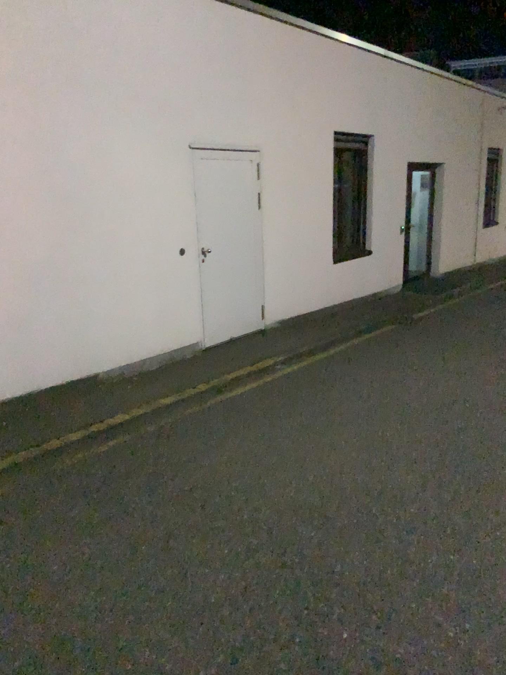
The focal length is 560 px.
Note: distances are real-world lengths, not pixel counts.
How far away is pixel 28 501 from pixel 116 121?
3187 millimetres

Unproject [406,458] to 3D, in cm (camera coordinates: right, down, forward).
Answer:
(95, 79, 344)

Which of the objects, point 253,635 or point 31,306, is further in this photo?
point 31,306

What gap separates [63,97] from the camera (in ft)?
14.2

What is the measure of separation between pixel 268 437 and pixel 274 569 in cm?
149

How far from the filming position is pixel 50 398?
4602mm

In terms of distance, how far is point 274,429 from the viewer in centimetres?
403

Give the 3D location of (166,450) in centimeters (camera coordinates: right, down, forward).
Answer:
(-58, 81, 374)

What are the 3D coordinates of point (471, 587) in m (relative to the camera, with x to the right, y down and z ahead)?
(0.89, 1.05, 2.27)

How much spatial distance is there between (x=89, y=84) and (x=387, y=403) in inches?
138

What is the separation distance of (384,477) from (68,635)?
1868 mm

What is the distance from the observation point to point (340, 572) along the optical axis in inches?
93.8

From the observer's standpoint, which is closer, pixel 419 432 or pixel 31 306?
pixel 419 432

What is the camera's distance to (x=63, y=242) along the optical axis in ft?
14.6

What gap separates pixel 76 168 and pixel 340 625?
12.5ft

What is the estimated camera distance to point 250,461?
352cm

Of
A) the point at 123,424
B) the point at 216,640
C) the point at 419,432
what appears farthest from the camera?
the point at 123,424

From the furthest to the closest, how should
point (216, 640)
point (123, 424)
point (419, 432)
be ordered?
1. point (123, 424)
2. point (419, 432)
3. point (216, 640)

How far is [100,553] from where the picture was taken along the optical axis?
8.50 feet

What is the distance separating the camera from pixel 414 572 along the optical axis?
2.37m

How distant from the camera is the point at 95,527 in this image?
282cm

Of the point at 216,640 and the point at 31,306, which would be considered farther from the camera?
the point at 31,306

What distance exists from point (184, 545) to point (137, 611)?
46cm
